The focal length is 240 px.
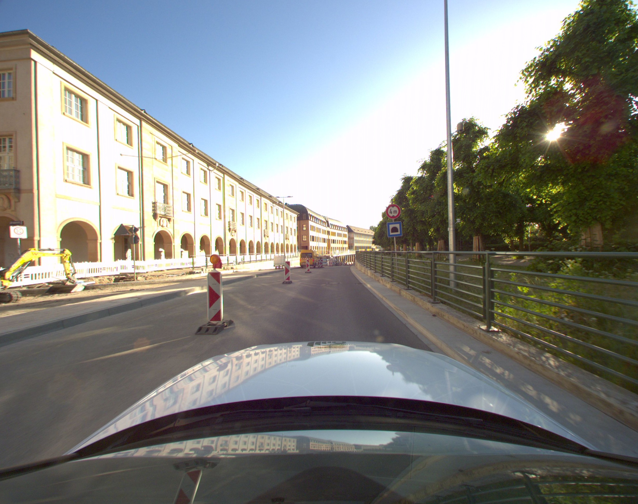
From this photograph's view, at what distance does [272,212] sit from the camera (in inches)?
2146

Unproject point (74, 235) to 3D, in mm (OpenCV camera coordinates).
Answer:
(-18214, -1053, 17446)

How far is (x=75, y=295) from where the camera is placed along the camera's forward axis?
10.2m

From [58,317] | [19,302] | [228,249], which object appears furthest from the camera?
[228,249]

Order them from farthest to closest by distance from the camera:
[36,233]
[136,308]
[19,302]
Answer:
[36,233]
[19,302]
[136,308]

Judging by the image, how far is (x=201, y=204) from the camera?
95.3 feet

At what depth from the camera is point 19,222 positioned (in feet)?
42.6

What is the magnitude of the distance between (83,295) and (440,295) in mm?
13820

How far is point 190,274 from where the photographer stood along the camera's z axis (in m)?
18.7

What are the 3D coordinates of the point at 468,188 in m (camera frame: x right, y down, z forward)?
(9.02, -3.82, 14.84)

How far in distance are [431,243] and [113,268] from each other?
4826cm

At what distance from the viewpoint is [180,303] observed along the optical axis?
24.6 ft

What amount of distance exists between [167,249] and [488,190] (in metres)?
28.5

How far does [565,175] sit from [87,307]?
54.6ft

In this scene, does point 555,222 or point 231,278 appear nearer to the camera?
point 555,222

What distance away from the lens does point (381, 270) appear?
11.8 meters

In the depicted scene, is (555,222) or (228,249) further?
(228,249)

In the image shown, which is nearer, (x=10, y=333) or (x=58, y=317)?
(x=10, y=333)

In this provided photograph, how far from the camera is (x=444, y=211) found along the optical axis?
52.2 feet

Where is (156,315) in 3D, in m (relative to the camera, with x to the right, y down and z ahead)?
(-4.17, 1.59, 5.94)

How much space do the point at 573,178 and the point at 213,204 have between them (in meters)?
32.6

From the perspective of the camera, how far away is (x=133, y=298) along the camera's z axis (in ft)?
24.9

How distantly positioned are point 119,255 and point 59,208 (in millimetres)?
7790
